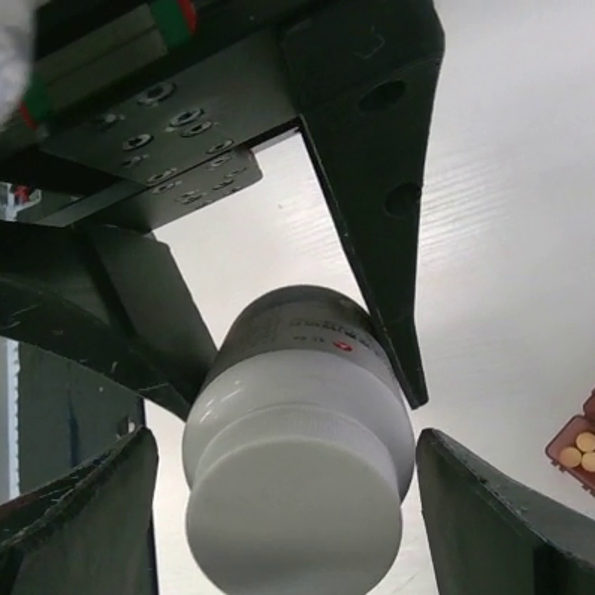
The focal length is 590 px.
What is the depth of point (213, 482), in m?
0.101
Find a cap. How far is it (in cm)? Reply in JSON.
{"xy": [293, 515], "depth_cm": 10.2}
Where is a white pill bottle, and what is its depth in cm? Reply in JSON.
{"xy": [299, 440], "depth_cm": 9.8}
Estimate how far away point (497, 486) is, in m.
0.104
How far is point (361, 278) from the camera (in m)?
0.132
